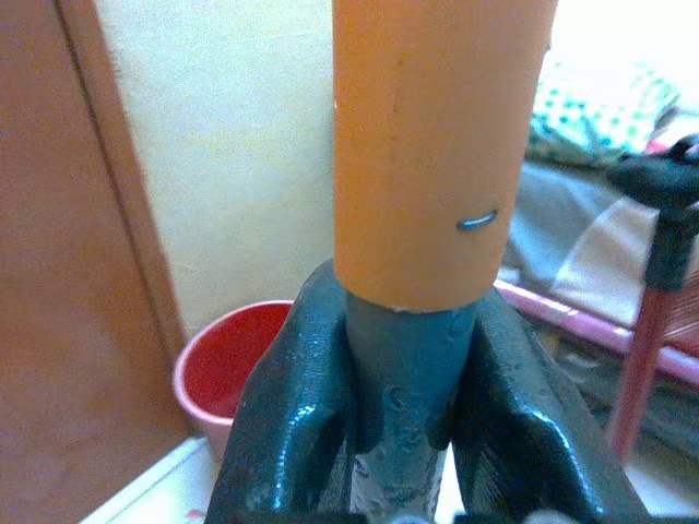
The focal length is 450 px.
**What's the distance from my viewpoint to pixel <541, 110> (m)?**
0.757 m

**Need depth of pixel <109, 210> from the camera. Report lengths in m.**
0.642 m

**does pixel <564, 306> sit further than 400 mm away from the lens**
yes

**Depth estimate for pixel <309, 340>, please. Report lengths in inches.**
2.6 in

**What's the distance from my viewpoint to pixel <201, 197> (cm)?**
75.5 cm

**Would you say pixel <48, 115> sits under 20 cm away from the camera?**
no

